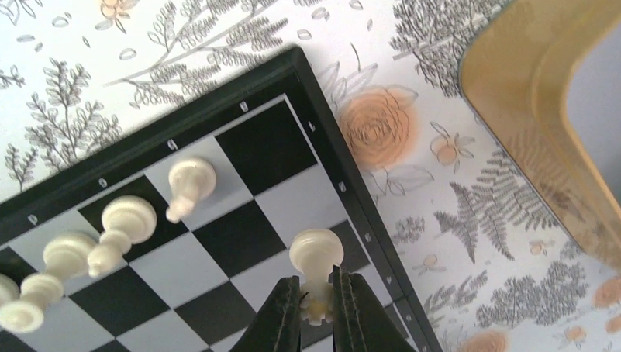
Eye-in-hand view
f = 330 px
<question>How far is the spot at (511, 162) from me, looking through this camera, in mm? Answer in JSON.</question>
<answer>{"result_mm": 180}</answer>
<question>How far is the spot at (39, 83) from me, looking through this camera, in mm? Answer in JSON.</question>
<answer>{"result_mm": 129}</answer>
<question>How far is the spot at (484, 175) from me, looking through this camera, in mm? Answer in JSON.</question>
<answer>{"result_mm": 180}</answer>
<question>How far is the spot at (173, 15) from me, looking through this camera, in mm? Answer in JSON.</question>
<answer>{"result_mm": 128}</answer>
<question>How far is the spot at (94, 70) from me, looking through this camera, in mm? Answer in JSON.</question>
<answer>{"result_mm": 131}</answer>
